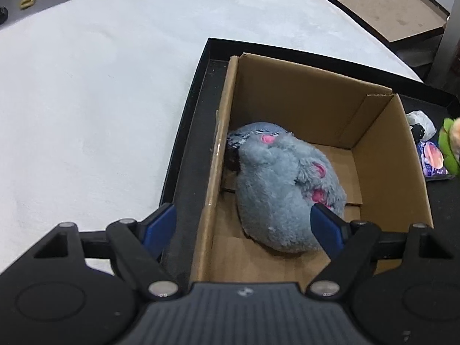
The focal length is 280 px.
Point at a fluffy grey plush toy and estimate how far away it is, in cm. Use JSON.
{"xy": [285, 175], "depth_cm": 17.7}
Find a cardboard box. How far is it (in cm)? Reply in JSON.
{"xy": [355, 120], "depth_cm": 24.3}
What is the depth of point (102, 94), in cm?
30.0
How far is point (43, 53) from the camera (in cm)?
33.5
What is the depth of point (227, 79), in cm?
18.5
